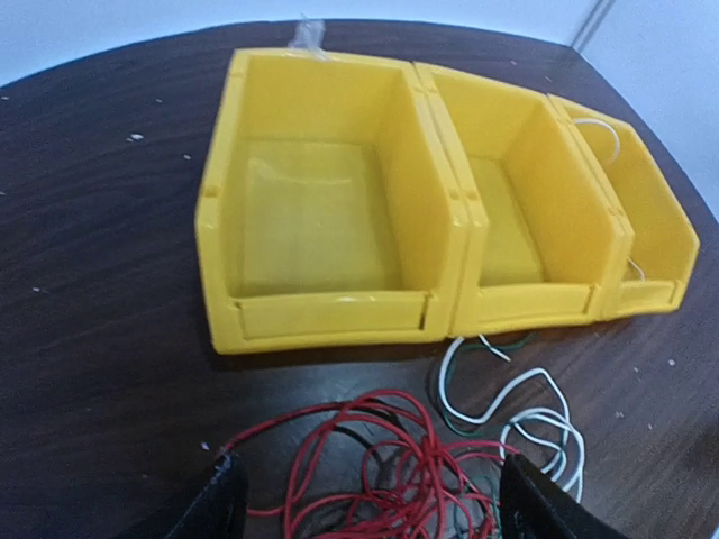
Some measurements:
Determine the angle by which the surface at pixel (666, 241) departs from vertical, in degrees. 4 deg
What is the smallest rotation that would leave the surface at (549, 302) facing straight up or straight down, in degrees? 40 deg
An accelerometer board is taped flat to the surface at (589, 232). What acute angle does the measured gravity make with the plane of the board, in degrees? 1 deg
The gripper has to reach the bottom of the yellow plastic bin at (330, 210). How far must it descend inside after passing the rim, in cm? 7.6 cm
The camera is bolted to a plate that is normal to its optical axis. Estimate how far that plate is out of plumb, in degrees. 59 deg
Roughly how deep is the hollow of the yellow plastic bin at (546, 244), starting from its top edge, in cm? 7.7 cm
